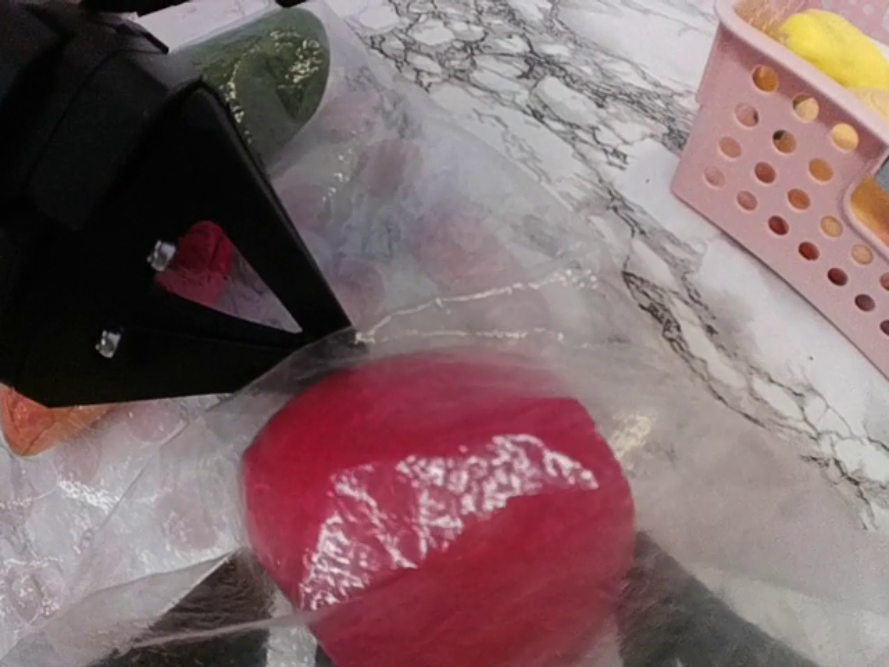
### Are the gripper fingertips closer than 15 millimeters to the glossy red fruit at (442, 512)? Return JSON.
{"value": false}

